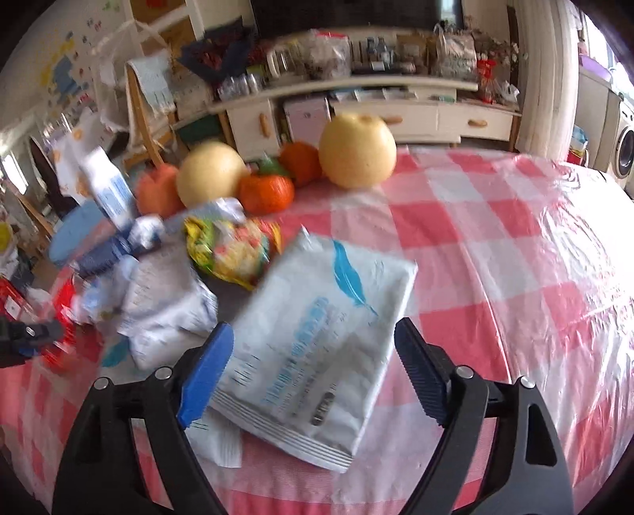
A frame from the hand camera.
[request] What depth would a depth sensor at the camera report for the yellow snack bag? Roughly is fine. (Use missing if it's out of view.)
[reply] Approximately 6 inches.
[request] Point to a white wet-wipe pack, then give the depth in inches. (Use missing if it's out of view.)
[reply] (317, 341), 5 inches
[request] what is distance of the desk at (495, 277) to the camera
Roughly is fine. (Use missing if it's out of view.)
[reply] Approximately 6 inches.
